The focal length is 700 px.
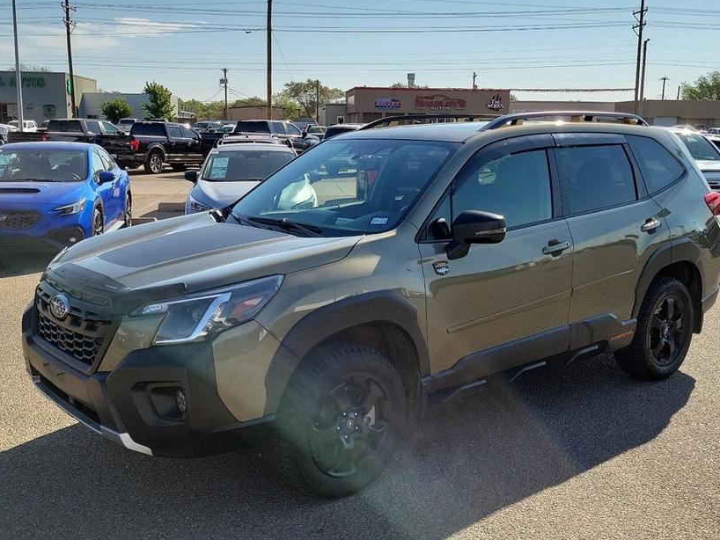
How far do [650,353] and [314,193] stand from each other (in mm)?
2589

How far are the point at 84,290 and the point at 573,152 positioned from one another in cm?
296

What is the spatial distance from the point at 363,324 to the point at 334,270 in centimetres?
31

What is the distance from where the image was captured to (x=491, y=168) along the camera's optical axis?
3.96 meters

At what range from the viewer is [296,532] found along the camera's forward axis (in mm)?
3106

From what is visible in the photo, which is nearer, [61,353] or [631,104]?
[61,353]

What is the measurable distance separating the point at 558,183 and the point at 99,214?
273 inches

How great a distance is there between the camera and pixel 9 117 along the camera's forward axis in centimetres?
6668

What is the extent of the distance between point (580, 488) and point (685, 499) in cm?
50

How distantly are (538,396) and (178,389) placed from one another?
107 inches

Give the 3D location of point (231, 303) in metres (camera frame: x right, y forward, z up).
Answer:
(-0.53, 2.95, -0.14)

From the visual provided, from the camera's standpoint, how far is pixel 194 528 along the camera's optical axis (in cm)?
314

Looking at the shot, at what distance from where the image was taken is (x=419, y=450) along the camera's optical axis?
12.9 ft

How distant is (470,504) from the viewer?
3.36 meters

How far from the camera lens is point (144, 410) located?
290 centimetres

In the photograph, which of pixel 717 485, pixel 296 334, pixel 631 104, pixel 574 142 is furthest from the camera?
pixel 631 104

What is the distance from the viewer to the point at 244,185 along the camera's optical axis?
1023 cm

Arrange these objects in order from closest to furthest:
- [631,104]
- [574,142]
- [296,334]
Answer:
[296,334]
[574,142]
[631,104]

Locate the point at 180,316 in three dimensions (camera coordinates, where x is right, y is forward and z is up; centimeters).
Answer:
(-74, 293, -19)

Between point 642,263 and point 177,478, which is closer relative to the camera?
point 177,478

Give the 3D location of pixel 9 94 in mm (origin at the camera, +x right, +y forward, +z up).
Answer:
(-31965, 65069, 16000)

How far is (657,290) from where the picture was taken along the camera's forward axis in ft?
15.7

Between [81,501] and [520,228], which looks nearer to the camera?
[81,501]
